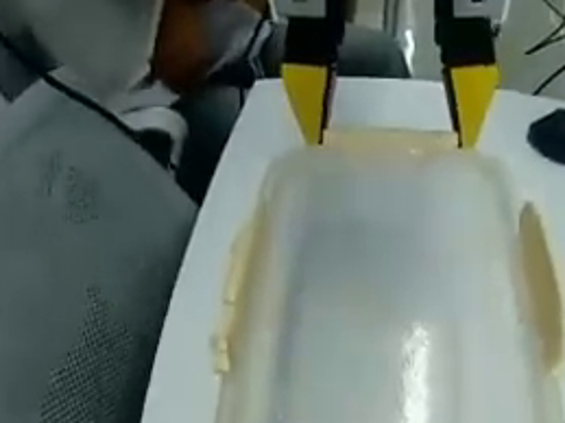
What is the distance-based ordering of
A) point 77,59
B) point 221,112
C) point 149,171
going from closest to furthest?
point 149,171
point 77,59
point 221,112

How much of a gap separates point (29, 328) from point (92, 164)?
0.14 meters

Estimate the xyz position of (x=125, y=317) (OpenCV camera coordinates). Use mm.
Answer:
(-120, 72, 327)

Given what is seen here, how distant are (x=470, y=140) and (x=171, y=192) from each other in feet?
0.87

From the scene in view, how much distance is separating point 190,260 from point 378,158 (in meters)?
0.18

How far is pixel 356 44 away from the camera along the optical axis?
3.087 feet

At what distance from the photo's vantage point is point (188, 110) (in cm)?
71.5

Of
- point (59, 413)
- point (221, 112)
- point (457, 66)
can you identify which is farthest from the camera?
point (221, 112)

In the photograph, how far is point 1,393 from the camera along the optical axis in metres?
0.23

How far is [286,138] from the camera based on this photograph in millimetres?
432

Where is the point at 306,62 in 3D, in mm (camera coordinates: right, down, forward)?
(8, -69, 204)

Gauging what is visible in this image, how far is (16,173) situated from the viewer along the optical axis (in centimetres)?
29.1

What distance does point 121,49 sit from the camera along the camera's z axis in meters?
0.65

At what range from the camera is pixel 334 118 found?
44.7 centimetres

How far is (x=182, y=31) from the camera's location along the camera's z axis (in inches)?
27.35

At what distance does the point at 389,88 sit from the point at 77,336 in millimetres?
381

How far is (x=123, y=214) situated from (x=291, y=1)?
0.731 feet

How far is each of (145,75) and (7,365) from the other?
1.742ft

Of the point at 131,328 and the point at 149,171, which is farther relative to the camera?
the point at 149,171

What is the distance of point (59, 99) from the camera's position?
0.35 metres

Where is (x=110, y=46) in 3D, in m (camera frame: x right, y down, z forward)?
(-0.266, -0.263, 0.639)

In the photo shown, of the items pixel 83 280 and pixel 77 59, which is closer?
pixel 83 280

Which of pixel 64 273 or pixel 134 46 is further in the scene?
pixel 134 46
